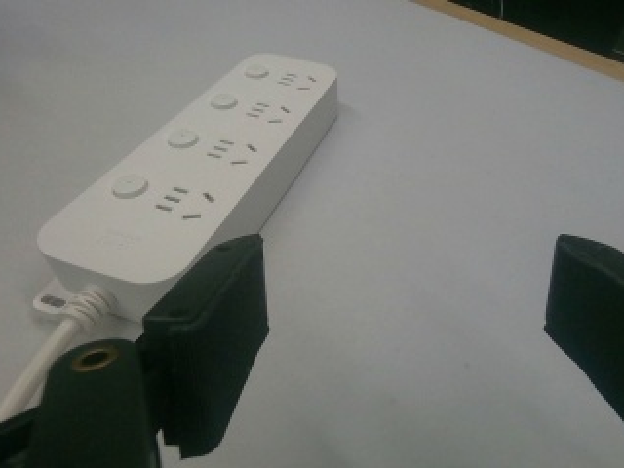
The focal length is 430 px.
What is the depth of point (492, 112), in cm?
34.2
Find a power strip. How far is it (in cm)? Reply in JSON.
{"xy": [190, 195], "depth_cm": 19.7}
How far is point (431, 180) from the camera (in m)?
0.27
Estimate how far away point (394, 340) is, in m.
0.19
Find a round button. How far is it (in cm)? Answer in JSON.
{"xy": [129, 186], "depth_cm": 19.5}
